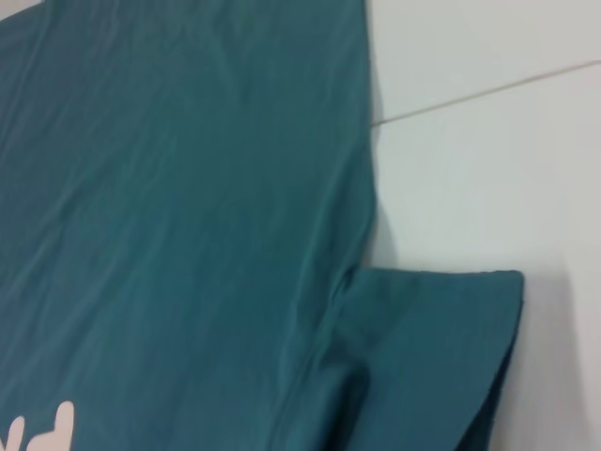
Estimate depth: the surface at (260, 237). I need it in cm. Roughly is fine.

About 33 centimetres

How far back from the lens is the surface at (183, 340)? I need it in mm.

About 317 millimetres

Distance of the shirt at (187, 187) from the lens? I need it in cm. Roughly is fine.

About 38 centimetres

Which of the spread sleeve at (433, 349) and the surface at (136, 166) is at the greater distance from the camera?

The surface at (136, 166)

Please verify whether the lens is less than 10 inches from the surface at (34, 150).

No

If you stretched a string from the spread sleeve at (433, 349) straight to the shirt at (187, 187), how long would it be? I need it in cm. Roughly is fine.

About 20 centimetres

